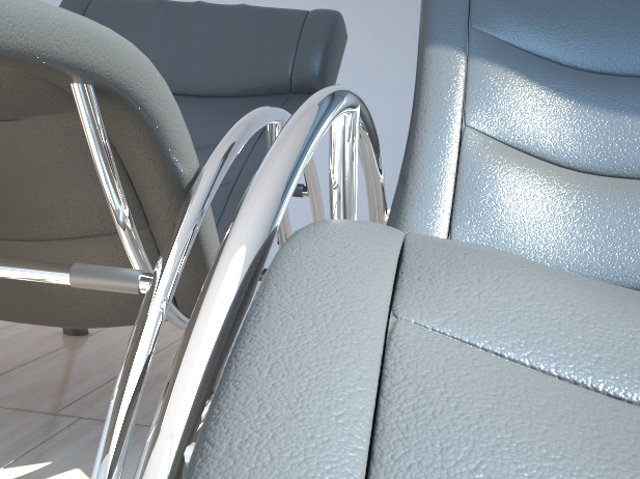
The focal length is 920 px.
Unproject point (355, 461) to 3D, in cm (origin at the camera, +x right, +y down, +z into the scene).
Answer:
(1, 9, 37)

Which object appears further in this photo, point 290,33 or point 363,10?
point 363,10

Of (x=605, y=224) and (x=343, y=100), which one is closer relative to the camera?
(x=343, y=100)

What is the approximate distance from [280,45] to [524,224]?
1.15 m

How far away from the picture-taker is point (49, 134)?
118 centimetres

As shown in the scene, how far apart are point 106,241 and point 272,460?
3.55 ft

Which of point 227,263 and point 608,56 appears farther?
point 608,56

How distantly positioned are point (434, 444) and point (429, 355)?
0.07m

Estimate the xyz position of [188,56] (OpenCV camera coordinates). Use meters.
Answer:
(-0.33, -0.45, 2.32)

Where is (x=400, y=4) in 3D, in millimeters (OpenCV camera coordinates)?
(349, -1006, 4025)

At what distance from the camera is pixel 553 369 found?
463mm

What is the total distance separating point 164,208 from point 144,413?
0.83m

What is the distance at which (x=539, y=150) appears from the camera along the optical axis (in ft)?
4.52

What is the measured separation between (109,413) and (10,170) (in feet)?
1.32

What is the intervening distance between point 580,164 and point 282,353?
1.04 m

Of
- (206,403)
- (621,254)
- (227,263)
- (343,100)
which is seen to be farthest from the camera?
(621,254)

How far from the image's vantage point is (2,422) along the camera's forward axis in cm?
186

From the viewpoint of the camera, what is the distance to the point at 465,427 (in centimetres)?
39

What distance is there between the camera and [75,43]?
0.91m

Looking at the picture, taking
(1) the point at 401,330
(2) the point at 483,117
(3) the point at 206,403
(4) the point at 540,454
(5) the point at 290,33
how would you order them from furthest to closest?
1. (5) the point at 290,33
2. (2) the point at 483,117
3. (3) the point at 206,403
4. (1) the point at 401,330
5. (4) the point at 540,454

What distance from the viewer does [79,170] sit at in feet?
4.10

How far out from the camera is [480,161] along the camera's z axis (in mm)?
1340

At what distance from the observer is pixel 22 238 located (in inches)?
55.0
